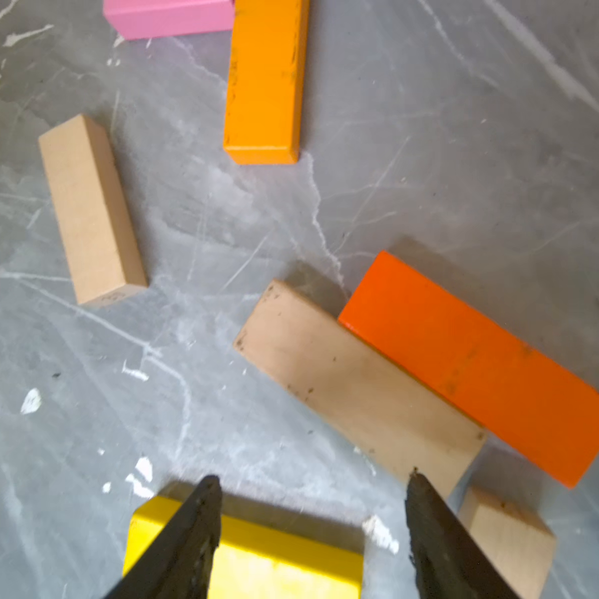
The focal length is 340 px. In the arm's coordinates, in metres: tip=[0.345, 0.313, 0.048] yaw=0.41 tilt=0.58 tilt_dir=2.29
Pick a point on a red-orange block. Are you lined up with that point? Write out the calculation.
Red-orange block: at (480, 363)
Going straight down, the gripper lands at: (329, 448)
Offset right in the image ≈ 0.053 m
Offset up in the image ≈ 0.034 m
Image right, in the arm's axes = (cos(yaw), sin(yaw)) = (cos(0.41), sin(0.41)) = (0.917, 0.399)
Image up, in the arm's axes = (-sin(yaw), cos(yaw)) = (-0.399, 0.917)
Move = offset right × image right + offset up × image up = 0.053 × (0.917, 0.399) + 0.034 × (-0.399, 0.917) = (0.035, 0.052) m
Target = tip + move = (0.345, 0.313) + (0.035, 0.052) = (0.380, 0.365) m
Distance to move = √(0.035² + 0.052²) = 0.063 m
Lined up (within 0.02 m)? 0.063 ≥ 0.02, so no
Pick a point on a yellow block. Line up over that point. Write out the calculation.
Yellow block: at (248, 555)
Going straight down, the gripper lands at: (329, 448)
Offset right in the image ≈ -0.027 m
Offset up in the image ≈ -0.032 m
Image right, in the arm's axes = (cos(yaw), sin(yaw)) = (cos(0.41), sin(0.41)) = (0.917, 0.399)
Image up, in the arm's axes = (-sin(yaw), cos(yaw)) = (-0.399, 0.917)
Move = offset right × image right + offset up × image up = -0.027 × (0.917, 0.399) + (-0.032) × (-0.399, 0.917) = (-0.012, -0.040) m
Target = tip + move = (0.345, 0.313) + (-0.012, -0.040) = (0.333, 0.273) m
Distance to move = √((-0.012)² + (-0.040)²) = 0.042 m
Lined up before the move (within 0.02 m)? 0.042 ≥ 0.02, so no
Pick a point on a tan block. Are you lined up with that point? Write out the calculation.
Tan block: at (356, 384)
Going straight down, the gripper lands at: (329, 448)
Offset right in the image ≈ 0.012 m
Offset up in the image ≈ 0.025 m
Image right, in the arm's axes = (cos(yaw), sin(yaw)) = (cos(0.41), sin(0.41)) = (0.917, 0.399)
Image up, in the arm's axes = (-sin(yaw), cos(yaw)) = (-0.399, 0.917)
Move = offset right × image right + offset up × image up = 0.012 × (0.917, 0.399) + 0.025 × (-0.399, 0.917) = (0.001, 0.028) m
Target = tip + move = (0.345, 0.313) + (0.001, 0.028) = (0.346, 0.341) m
Distance to move = √(0.001² + 0.028²) = 0.028 m
Lined up (within 0.02 m)? 0.028 ≥ 0.02, so no
